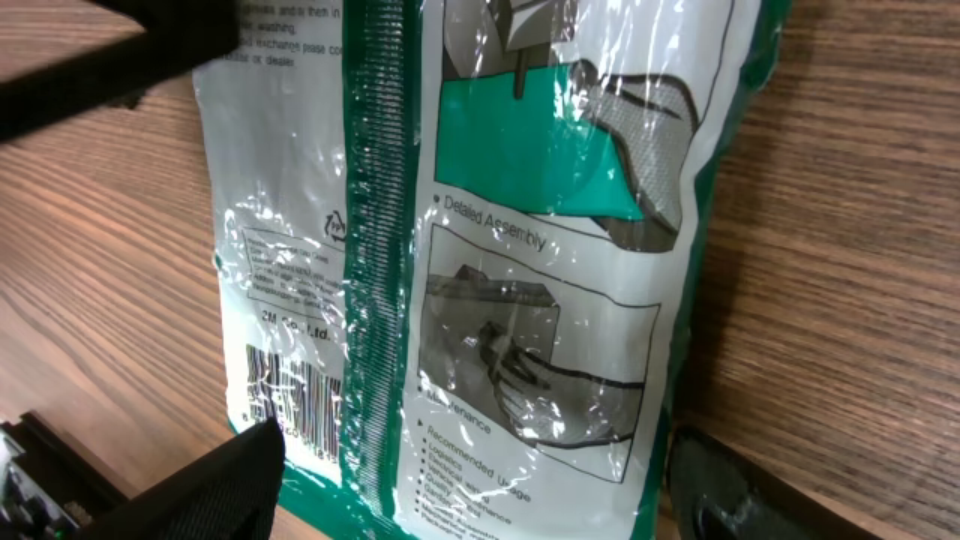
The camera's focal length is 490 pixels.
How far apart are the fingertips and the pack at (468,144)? roughly 57 millimetres
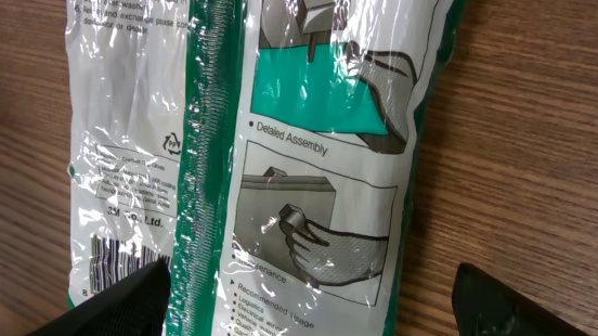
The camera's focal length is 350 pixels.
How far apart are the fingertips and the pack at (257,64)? roughly 62 millimetres
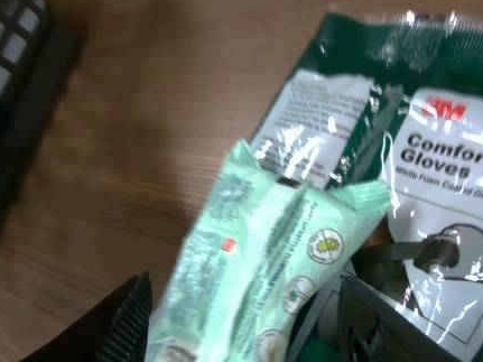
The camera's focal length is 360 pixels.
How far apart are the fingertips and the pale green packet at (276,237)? roughly 40 millimetres
